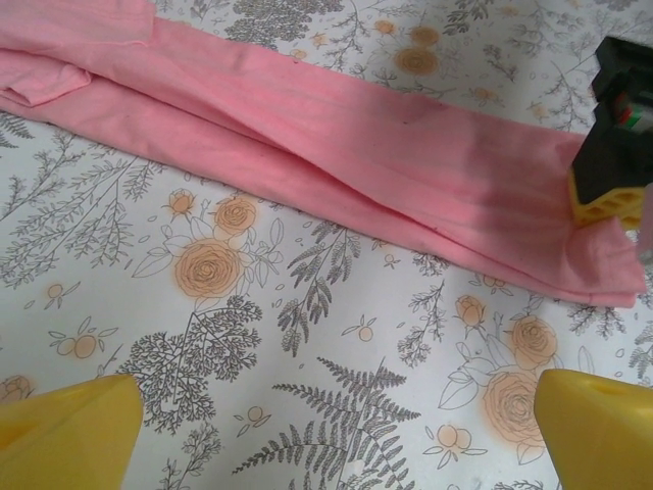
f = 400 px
Estimate depth: the point at (29,188). Give it in cm.
26.8
If I'm looking through this camera, how far away is the point at (348,393)? Give it in cm.
21.1
What's the z-distance of the point at (602,282) from the camera? Give it in cm.
23.9
Not the pixel distance, the real one: how far is the point at (44,458) from the point at (602,282)? Give it in cm.
27.5
Which of these two is further from the camera: the point at (44,458), the point at (333,359)?
point at (333,359)
What is the depth value of the point at (379,343)? Give it in cm.
22.6
Checking: how far is the point at (379,343) from the point at (333,359)? Give it in cm.
2.8
Measure how far the point at (29,188) and the point at (548,357) are from each other. Give it in cm.
34.8
